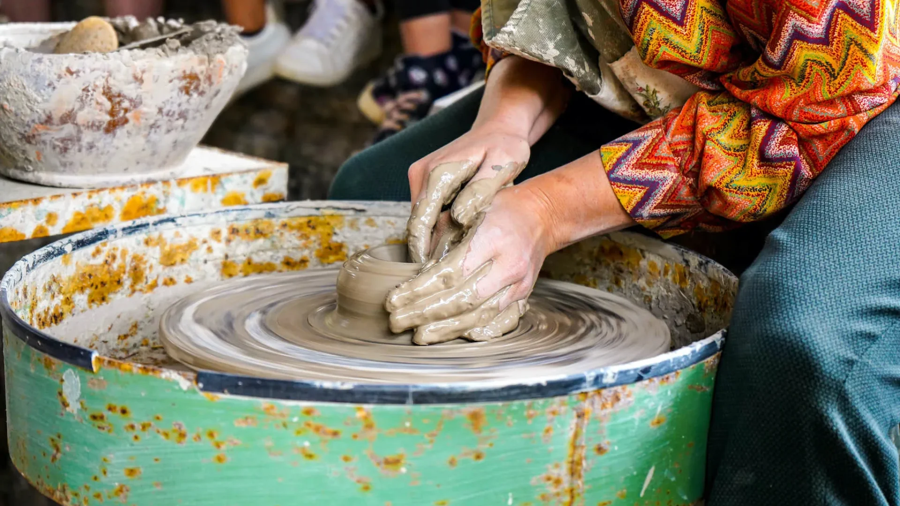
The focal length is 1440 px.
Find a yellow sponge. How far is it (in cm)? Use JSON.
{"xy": [89, 38], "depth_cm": 144.2}
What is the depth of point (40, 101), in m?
1.340
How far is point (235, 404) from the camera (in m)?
0.994
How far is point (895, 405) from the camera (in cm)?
106.0
